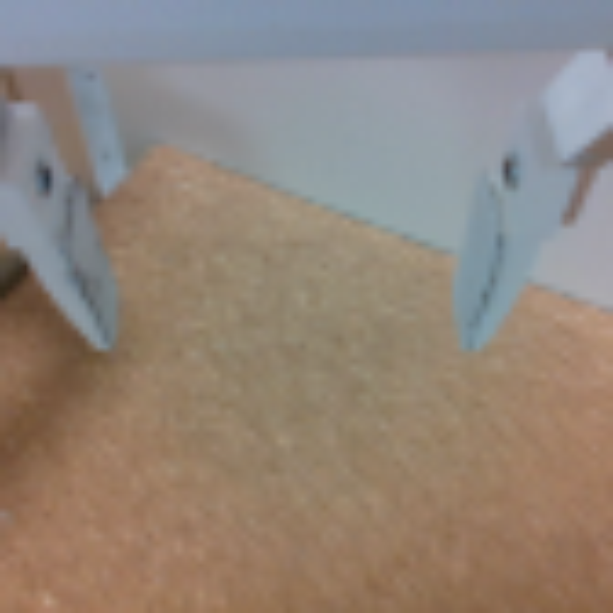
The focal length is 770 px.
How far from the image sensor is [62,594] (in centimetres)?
36.5

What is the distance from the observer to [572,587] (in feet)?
1.20

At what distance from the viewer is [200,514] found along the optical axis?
0.39 m

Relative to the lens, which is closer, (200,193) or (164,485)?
(164,485)

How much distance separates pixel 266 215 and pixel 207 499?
19.5cm

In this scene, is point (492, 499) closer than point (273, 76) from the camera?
Yes

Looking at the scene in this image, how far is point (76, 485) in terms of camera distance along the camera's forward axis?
39.6cm

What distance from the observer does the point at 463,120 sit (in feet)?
1.61

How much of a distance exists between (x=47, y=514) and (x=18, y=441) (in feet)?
0.15

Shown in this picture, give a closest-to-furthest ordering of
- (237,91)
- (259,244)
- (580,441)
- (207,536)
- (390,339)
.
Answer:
(207,536)
(580,441)
(390,339)
(259,244)
(237,91)

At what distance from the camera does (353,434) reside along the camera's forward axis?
41.2 centimetres

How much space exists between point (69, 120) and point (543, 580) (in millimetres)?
433

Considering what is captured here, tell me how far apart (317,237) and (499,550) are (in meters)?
0.22

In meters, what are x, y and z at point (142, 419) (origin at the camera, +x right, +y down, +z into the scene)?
(-0.093, 0.061, 0.417)

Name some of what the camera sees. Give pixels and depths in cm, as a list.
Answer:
- white wall [310, 76]: 51.3 cm

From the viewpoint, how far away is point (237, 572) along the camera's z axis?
1.214 feet

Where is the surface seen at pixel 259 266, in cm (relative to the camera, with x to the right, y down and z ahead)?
(-3.4, -2.6, 47.7)

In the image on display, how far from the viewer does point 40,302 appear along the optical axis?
1.511 ft
